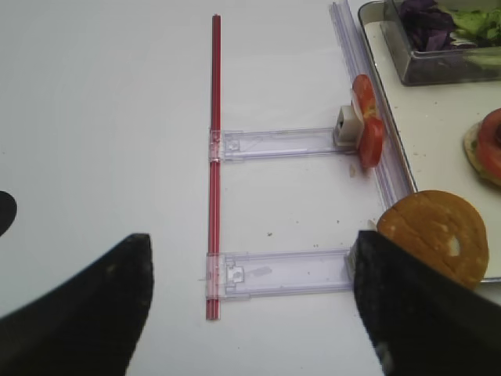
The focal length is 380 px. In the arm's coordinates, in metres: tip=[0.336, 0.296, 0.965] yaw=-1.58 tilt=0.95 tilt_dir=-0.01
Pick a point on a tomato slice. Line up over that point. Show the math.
Tomato slice: at (488, 148)
Spot straight below the gripper: (252, 356)
Error right in the image ≈ 0.220 m
Error up in the image ≈ 0.168 m
Image right, in the arm's axes = (cos(yaw), sin(yaw)) = (cos(-1.58), sin(-1.58)) = (-0.009, -1.000)
Image up, in the arm's axes = (-sin(yaw), cos(yaw)) = (1.000, -0.009)
Move = error right × image right + error up × image up = 0.220 × (-0.009, -1.000) + 0.168 × (1.000, -0.009) = (0.166, -0.222) m
New position = tip + move = (0.336, 0.296) + (0.166, -0.222) = (0.502, 0.074) m
Length of the move = √(0.166² + (-0.222)²) = 0.277 m
Lined up before the move (within 0.02 m)? 0.277 ≥ 0.02, so no
